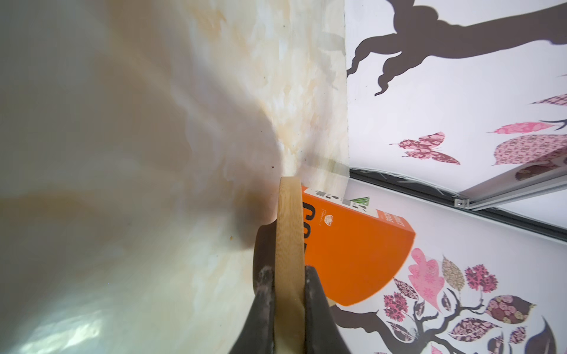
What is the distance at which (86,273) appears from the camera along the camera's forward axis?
0.198ft

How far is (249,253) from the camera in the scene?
158 mm

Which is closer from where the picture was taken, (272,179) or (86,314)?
(86,314)

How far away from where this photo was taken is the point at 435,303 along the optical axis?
67.1cm

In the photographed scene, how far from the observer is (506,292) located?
2.063 ft

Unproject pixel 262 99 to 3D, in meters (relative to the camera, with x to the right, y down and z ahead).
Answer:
(-0.014, -0.040, 0.122)

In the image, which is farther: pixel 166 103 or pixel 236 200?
pixel 236 200

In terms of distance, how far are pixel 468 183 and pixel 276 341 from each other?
0.808 metres

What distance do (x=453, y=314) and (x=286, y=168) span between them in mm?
850

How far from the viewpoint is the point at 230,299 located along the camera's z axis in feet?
0.486

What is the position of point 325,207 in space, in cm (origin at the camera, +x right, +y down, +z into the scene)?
(3.8, 3.5, 19.2)

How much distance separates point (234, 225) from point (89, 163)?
84 millimetres

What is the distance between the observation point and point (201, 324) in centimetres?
12.2

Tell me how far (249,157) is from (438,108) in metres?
0.439

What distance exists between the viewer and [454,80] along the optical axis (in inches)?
12.78

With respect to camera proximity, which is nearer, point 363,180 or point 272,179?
point 272,179

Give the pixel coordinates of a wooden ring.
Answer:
(288, 233)

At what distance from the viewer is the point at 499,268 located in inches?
25.57
